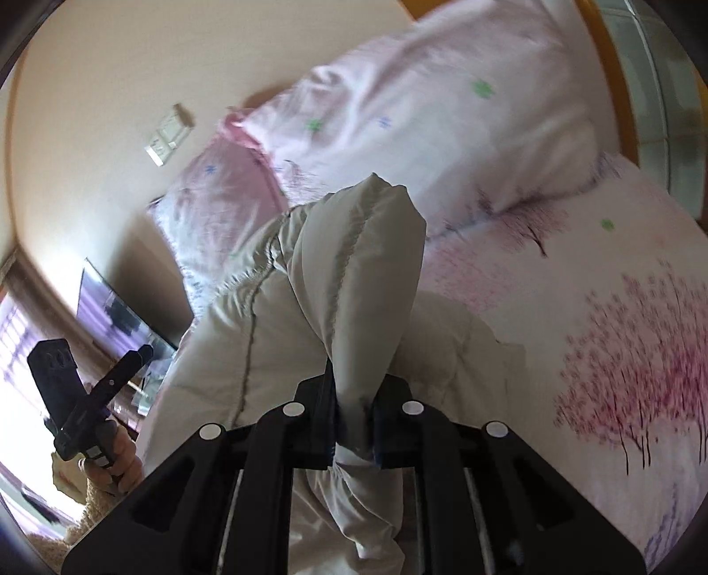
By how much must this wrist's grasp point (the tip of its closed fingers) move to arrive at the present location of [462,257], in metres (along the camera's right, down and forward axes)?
(0.146, -0.078, 0.217)

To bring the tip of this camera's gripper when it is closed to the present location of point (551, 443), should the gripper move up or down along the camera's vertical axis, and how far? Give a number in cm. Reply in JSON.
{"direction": "down", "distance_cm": 8.4}

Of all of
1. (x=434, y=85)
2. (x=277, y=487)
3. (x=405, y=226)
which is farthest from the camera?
(x=434, y=85)

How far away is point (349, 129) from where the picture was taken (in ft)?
1.09

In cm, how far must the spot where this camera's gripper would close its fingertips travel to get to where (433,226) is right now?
29.3

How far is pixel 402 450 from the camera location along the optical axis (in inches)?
2.61

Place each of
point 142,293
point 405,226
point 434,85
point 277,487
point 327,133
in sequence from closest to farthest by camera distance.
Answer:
1. point 277,487
2. point 405,226
3. point 434,85
4. point 327,133
5. point 142,293

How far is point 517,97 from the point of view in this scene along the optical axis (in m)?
0.22

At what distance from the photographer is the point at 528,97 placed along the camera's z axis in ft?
0.70

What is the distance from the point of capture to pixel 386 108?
0.943 feet

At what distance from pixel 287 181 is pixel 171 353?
97.6 cm

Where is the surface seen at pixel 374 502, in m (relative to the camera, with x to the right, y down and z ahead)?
(0.009, 0.095, 0.092)

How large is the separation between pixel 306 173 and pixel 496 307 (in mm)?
347

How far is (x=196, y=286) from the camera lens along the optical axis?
24.82 inches

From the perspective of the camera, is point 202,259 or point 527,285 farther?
point 202,259

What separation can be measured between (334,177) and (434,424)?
38.3cm

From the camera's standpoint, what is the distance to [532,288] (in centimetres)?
24.9

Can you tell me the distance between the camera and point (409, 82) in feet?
0.84

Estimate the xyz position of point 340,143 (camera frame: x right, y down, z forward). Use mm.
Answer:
(-19, -209, 352)

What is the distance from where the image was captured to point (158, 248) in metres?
0.76

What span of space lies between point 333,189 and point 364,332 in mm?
348

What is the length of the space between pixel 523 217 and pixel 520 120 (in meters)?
0.14

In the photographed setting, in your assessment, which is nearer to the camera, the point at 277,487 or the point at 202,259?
the point at 277,487

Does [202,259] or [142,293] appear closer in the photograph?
[202,259]

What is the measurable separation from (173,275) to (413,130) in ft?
3.04

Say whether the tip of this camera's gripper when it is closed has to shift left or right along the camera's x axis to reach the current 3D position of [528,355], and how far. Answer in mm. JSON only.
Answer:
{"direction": "right", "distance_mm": 158}

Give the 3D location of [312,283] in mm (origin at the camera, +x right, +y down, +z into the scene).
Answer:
(-19, -2, 125)
